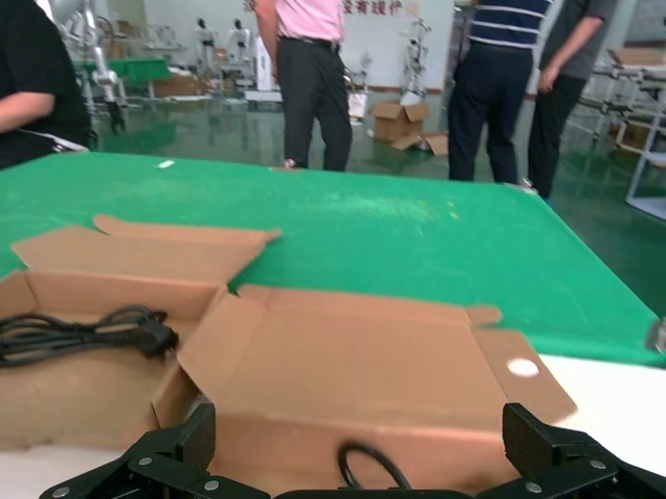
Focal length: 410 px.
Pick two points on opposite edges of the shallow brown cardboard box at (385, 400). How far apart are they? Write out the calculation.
Physical size ≈ 28.6 cm
Opposite edges: (196, 384), (565, 416)
Size in the image = √((565 - 196)² + (416 - 384)²) = 370 px
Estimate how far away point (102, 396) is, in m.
0.368
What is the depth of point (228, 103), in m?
5.823
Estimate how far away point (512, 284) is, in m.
0.544
